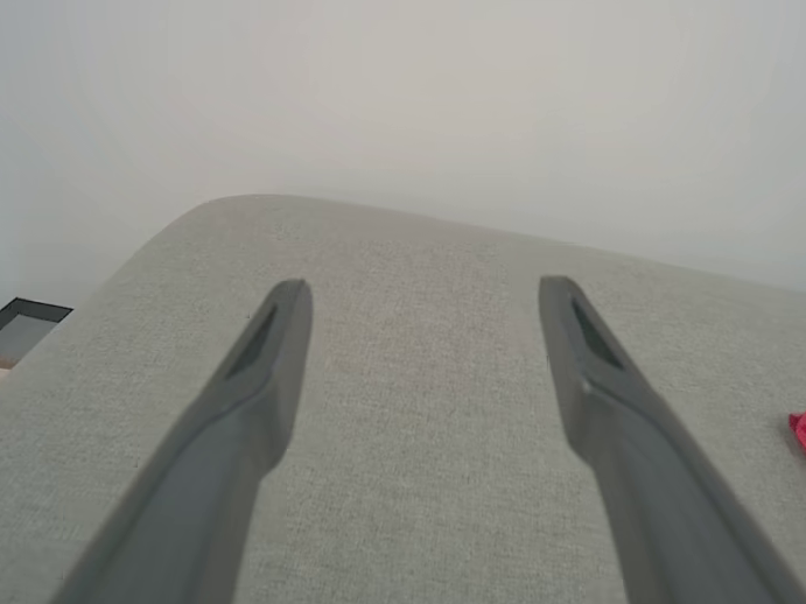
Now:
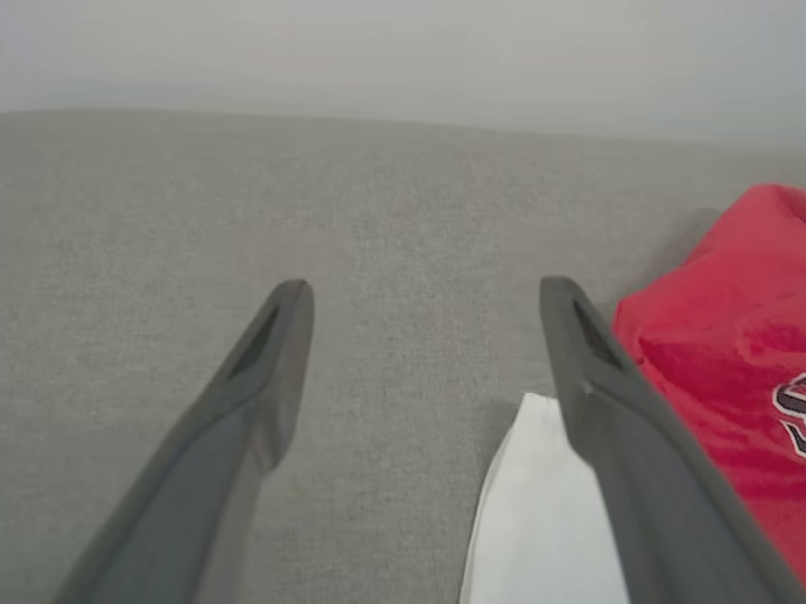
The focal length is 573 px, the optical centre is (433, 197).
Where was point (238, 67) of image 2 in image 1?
[442, 177]
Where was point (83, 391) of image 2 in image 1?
[331, 380]
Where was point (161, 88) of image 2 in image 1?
[377, 186]
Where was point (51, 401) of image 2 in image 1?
[306, 382]
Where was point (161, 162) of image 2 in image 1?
[391, 230]
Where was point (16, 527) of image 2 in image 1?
[273, 470]
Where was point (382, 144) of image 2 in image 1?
[573, 245]
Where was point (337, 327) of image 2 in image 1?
[539, 376]
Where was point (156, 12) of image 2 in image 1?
[391, 124]
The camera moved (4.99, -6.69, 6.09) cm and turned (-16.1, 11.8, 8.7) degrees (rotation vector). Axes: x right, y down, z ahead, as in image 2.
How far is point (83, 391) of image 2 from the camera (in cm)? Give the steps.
Match in image 1: (331, 380)
Lens distortion: small
With the camera's turn undone = (331, 380) rotated by (16.1, -11.8, -8.7) degrees = (229, 240)
Shift in y = 240 - 391 = -151 px
Pixels from centre = 240 - 197 = 43 px
Depth = (focal length · move down - pixels from centre · move ahead) / shift = (573 · (-6.69) - 43 · 6.09) / (-151) = (-3833.37 - 261.87) / (-151) = -4095.24 / (-151) = 27.1 cm
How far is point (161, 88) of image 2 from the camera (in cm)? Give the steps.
Match in image 1: (377, 186)
Lens distortion: small
With the camera's turn undone = (377, 186) rotated by (16.1, -11.8, -8.7) degrees = (234, 35)
Shift in x = 234 - 161 = 73 px
Pixels from centre = 234 - 433 = -199 px
Depth = (focal length · move right - pixels from centre · move ahead) / shift = (573 · 4.99 - (-199) · 6.09) / 73 = (2859.27 - (-1211.91)) / 73 = 4071.18 / 73 = 55.8 cm
